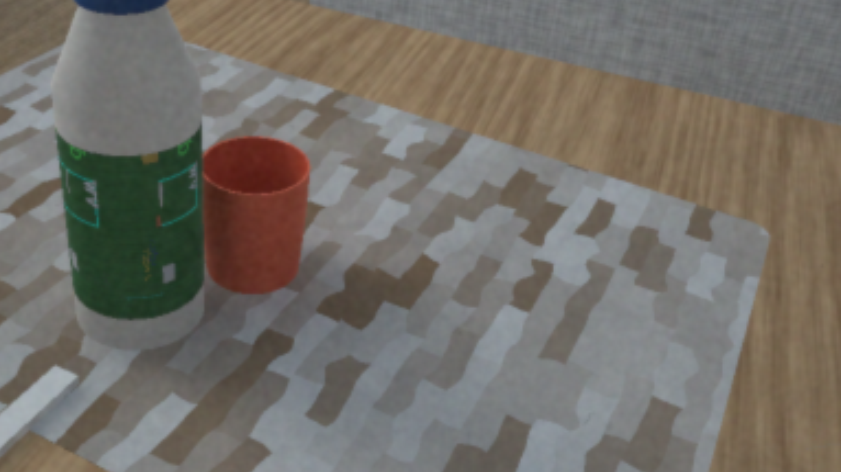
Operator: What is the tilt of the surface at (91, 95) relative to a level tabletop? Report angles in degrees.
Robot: 68 deg
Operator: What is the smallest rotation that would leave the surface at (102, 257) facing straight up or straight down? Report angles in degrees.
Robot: 90 deg
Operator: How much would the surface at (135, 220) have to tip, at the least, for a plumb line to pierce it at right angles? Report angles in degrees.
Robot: 90 deg
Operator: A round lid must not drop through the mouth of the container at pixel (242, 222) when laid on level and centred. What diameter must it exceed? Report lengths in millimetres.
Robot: 41 millimeters
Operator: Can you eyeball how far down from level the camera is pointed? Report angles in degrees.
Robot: 36 deg
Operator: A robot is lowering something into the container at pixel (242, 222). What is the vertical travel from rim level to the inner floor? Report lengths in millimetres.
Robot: 48 millimeters
